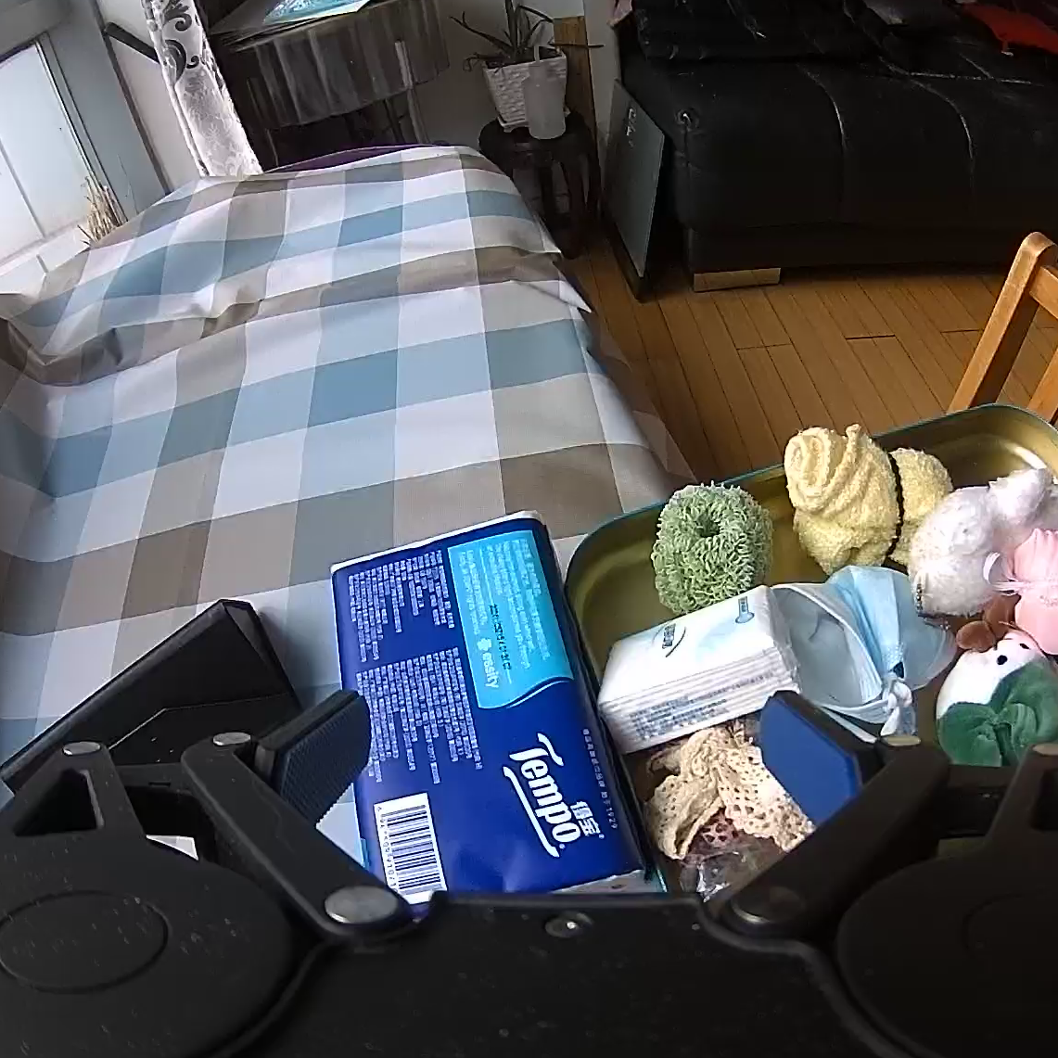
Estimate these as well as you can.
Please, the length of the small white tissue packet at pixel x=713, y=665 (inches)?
2.9
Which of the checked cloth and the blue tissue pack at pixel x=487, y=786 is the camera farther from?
checked cloth
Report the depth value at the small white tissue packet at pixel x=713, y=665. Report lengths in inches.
9.5
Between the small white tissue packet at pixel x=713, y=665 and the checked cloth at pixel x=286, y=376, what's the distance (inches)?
15.0
